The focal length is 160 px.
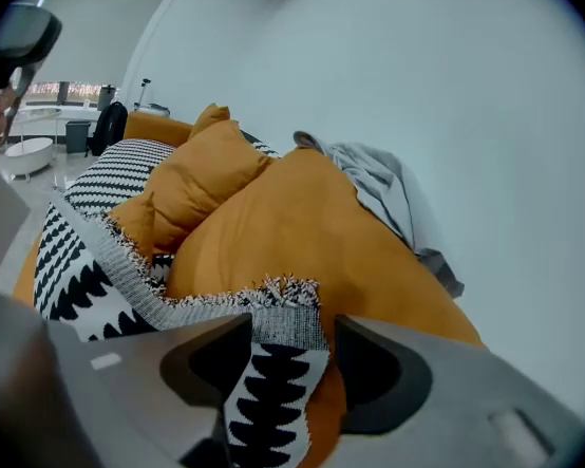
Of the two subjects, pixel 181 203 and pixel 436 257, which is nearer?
pixel 436 257

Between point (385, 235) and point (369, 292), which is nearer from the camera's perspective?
point (369, 292)

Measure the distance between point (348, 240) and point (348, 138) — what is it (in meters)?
0.282

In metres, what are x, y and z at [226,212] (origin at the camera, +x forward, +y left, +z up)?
(0.232, 0.100, 0.032)

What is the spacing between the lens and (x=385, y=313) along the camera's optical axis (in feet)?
0.273

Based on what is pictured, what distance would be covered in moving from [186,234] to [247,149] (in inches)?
8.62

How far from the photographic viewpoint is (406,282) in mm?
90

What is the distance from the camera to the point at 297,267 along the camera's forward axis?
0.126m

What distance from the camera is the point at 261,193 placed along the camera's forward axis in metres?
0.212

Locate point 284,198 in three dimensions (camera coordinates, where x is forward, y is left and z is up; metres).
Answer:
(0.180, 0.009, 0.041)

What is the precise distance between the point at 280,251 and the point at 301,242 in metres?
0.021

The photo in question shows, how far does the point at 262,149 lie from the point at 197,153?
20.1 cm

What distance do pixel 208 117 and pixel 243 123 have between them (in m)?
0.201

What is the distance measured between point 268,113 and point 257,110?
12.8 cm

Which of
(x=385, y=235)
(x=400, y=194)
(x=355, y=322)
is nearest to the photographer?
(x=355, y=322)

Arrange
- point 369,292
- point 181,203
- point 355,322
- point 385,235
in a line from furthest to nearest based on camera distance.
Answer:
point 181,203
point 385,235
point 369,292
point 355,322

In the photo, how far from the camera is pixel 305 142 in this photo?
25.5 centimetres

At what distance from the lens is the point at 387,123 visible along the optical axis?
9.56 inches

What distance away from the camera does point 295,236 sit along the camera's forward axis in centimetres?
14.4

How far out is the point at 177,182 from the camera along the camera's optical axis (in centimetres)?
29.9

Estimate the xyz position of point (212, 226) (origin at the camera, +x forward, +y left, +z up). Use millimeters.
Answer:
(224, 119, 11)

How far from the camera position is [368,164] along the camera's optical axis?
0.217 metres

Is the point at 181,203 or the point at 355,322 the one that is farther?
the point at 181,203
